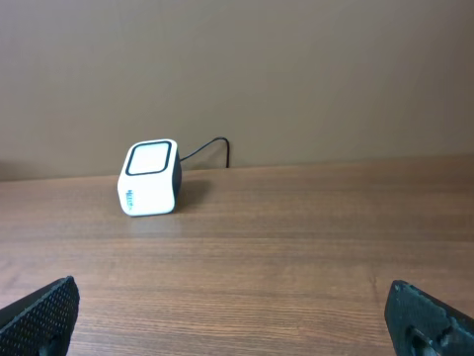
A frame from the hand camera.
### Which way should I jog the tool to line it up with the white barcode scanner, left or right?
Easy: left.

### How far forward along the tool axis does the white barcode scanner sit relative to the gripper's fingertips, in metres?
0.379m from the fingertips.

